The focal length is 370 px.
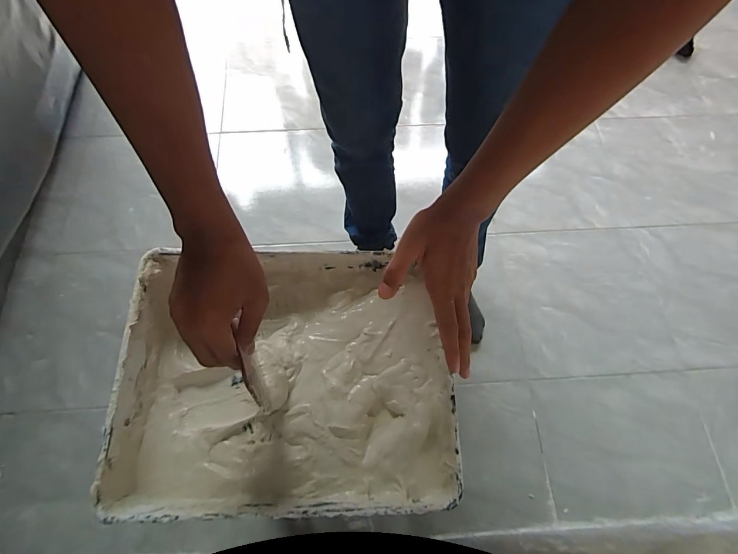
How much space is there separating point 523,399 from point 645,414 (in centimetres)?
27.4

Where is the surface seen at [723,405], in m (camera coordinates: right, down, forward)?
(0.814, 0.296, 0.848)

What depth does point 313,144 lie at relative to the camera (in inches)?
44.76

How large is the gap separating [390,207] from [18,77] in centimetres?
97.5

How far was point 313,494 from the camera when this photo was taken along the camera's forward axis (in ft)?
1.220

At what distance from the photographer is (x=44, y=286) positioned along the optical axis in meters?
0.903

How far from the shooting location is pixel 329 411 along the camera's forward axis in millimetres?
398

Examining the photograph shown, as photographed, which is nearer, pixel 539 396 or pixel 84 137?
pixel 539 396

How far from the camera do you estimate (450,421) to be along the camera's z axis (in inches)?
15.30

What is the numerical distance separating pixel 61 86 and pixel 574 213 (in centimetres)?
149.6

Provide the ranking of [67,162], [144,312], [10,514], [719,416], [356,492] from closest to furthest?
[356,492]
[144,312]
[10,514]
[719,416]
[67,162]

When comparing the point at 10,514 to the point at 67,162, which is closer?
the point at 10,514

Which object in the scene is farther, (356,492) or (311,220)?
(311,220)

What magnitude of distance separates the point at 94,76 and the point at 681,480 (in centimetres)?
116.8

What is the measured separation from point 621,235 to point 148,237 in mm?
1295

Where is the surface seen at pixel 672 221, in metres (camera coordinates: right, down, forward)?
(0.836, -0.153, 1.016)

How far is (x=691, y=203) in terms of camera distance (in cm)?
102.5

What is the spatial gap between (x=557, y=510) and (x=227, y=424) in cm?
73.1

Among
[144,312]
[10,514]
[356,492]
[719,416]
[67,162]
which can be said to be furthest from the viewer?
[67,162]

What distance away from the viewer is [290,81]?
2073mm

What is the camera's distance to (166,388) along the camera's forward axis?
0.436m

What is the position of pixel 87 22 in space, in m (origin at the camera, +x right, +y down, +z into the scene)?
(-0.184, -0.166, 0.241)

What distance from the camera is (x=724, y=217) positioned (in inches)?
39.12
